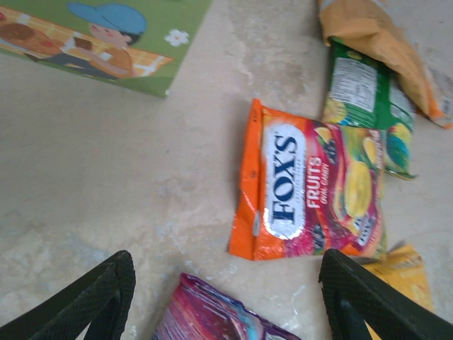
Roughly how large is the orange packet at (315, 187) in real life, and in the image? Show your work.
Physical size ~ 12.0 cm
Edge pixels: (306, 254), (325, 123)
Size in pixels = sqrt((325 - 306)**2 + (254 - 123)**2) = 132 px
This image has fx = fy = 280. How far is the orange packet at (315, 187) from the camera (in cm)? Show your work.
Distance from the camera = focal length * physical size / size in pixels = 280 * 12.0 / 132 = 25.5 cm
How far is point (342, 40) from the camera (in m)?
0.284
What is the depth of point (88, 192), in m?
0.196
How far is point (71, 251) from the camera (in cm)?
18.3
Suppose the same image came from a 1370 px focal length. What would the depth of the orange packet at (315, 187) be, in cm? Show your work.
Distance from the camera = focal length * physical size / size in pixels = 1370 * 12.0 / 132 = 124.5 cm
